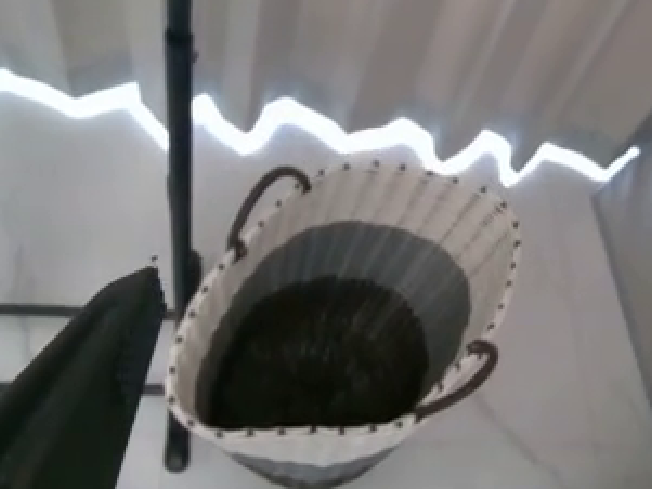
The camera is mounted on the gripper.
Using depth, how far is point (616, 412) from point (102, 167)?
111 centimetres

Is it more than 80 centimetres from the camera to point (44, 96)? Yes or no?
yes

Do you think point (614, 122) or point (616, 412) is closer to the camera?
point (616, 412)

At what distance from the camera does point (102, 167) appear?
139 centimetres

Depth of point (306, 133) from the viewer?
152 centimetres

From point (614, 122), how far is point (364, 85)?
57 centimetres

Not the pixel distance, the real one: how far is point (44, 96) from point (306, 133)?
52 centimetres

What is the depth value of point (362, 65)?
141 centimetres

